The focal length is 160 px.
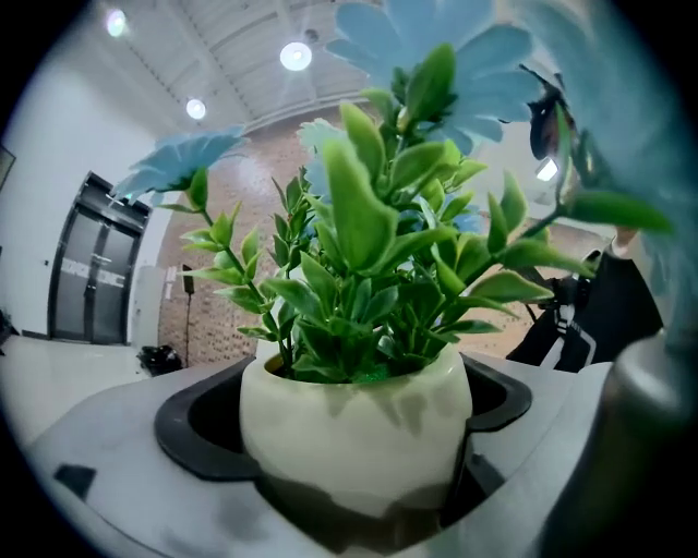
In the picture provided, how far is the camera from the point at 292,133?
8.382ft

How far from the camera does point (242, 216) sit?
2.181m

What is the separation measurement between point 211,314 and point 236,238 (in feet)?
3.825

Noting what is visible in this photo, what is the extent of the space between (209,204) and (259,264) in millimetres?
2133

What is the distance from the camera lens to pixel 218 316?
1.859 metres

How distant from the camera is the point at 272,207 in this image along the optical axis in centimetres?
210.0

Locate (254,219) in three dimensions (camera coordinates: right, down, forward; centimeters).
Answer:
(-142.4, -82.8, 211.1)

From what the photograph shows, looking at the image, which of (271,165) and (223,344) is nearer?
(223,344)

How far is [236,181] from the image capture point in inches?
97.15

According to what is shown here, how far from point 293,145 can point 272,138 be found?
836 millimetres

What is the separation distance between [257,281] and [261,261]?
26.7 cm

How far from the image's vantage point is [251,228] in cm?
208.0

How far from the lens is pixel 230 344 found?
1737 mm

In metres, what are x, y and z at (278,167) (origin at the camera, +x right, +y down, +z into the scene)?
(-1.241, -1.827, 2.317)

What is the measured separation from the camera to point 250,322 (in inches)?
69.21

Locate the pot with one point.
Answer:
[353, 425]
